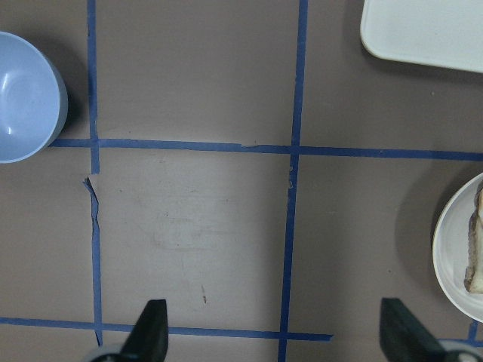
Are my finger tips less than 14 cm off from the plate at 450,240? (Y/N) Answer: N
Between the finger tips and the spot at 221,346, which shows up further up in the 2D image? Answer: the finger tips
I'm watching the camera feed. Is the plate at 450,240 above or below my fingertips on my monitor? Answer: above
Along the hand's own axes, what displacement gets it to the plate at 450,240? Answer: 23.8 cm to the right, 4.2 cm down and 25.9 cm forward
